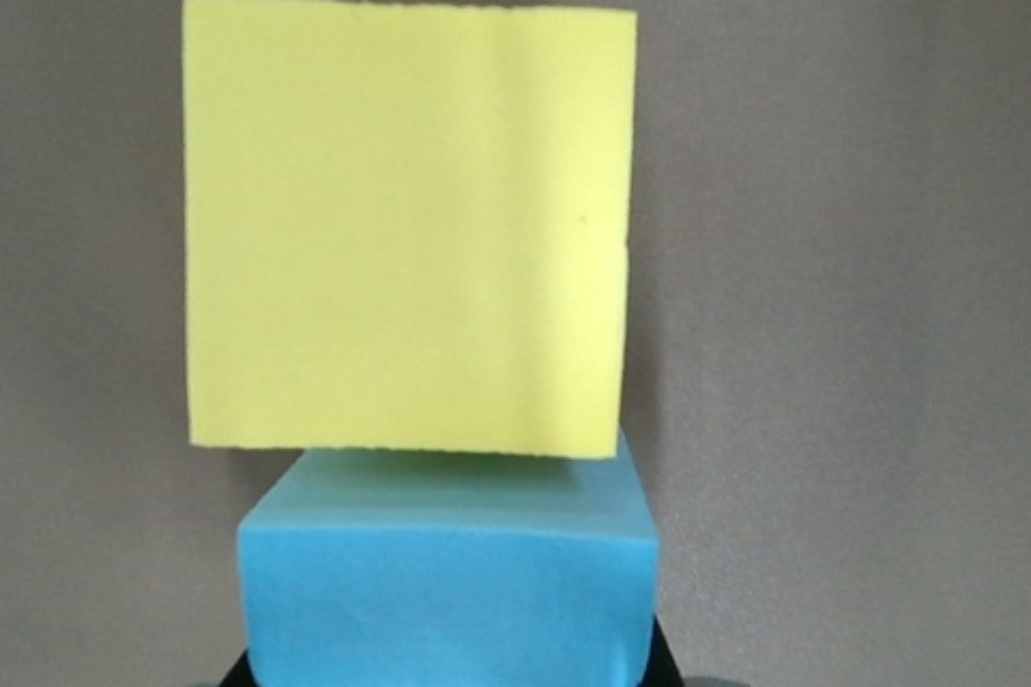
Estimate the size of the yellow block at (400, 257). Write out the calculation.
Physical size ~ 5.9 cm
Edge pixels: (393, 446), (410, 7)
Size in pixels = sqrt((410 - 393)**2 + (446 - 7)**2) = 439 px
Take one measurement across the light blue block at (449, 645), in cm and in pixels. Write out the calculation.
Physical size ~ 5.8 cm
Edge pixels: (250, 651), (650, 640)
Size in pixels = sqrt((650 - 250)**2 + (651 - 640)**2) = 400 px
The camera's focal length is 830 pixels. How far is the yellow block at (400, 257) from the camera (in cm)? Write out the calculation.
Distance = focal length * physical size / size in pixels = 830 * 5.9 / 439 = 11.2 cm
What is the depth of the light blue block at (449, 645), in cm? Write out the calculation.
Distance = focal length * physical size / size in pixels = 830 * 5.8 / 400 = 12.0 cm
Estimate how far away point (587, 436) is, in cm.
11.7
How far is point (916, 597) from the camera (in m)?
0.18
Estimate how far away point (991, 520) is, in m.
0.18
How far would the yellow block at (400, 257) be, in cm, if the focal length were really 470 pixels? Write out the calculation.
Distance = focal length * physical size / size in pixels = 470 * 5.9 / 439 = 6.3 cm
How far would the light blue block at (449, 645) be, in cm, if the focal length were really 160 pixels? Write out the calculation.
Distance = focal length * physical size / size in pixels = 160 * 5.8 / 400 = 2.3 cm
